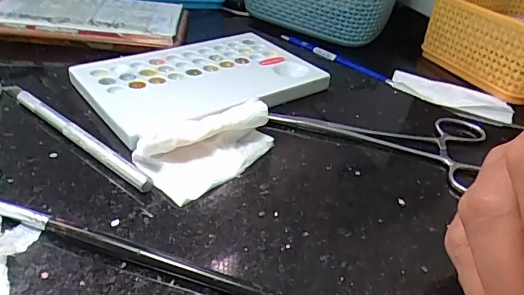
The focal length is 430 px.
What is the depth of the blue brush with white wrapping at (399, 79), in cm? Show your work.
Opposite edges: (282, 38), (511, 107)
Real span parallel to the image plane ≈ 21.7 cm
Span in the image = √((511 - 282)² + (107 - 38)²) = 239 px
Distance from the camera = focal length × real span / span in the image = 430 × 21.7 / 239 = 39.0 cm
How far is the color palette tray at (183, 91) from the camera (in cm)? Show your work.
Opposite edges: (96, 111), (323, 70)
Real span parallel to the image plane ≈ 15.9 cm
Span in the image = √((323 - 96)² + (111 - 70)²) = 231 px
Distance from the camera = focal length × real span / span in the image = 430 × 15.9 / 231 = 29.6 cm
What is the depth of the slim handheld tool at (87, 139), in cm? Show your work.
Opposite edges: (9, 86), (151, 188)
Real span parallel to the image plane ≈ 9.6 cm
Span in the image = √((151 - 9)² + (188 - 86)²) = 175 px
Distance from the camera = focal length × real span / span in the image = 430 × 9.6 / 175 = 23.6 cm
